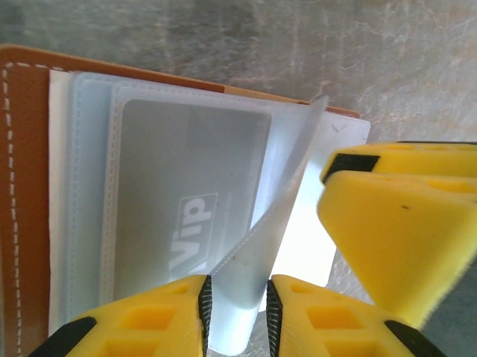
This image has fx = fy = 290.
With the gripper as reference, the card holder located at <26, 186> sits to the left.
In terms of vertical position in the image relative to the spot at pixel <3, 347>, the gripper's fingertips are further up.
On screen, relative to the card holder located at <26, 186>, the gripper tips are lower.
